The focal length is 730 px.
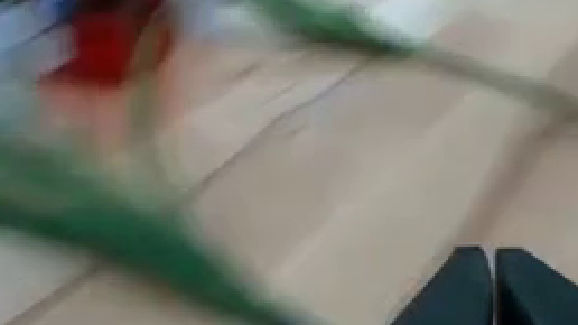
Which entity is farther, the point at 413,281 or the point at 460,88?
the point at 460,88

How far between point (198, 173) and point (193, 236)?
37 mm

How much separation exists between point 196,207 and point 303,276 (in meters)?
0.05

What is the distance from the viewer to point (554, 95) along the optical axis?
0.39 m

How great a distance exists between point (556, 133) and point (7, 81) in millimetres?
253

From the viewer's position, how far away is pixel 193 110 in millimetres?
343

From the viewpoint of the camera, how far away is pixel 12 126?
11.51 inches

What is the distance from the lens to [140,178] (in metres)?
0.30

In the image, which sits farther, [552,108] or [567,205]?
[552,108]

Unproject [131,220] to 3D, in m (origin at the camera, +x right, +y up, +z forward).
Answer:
(-0.052, -0.020, 0.263)

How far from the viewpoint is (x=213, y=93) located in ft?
1.17

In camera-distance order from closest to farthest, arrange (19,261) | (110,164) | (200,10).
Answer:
(19,261) < (110,164) < (200,10)

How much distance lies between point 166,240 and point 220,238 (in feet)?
0.07

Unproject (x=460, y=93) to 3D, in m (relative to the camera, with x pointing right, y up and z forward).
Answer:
(0.092, 0.037, 0.382)

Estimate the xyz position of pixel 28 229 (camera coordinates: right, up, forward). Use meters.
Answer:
(-0.088, -0.023, 0.271)

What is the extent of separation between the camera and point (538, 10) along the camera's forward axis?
49.2cm

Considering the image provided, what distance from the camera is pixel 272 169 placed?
12.29 inches

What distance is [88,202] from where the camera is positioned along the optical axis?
0.27 m

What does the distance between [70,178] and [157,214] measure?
0.105 feet

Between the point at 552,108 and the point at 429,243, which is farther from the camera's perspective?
the point at 552,108

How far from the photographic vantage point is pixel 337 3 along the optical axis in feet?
1.50

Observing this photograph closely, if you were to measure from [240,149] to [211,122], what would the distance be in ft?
0.08

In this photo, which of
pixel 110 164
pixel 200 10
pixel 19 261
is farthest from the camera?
pixel 200 10
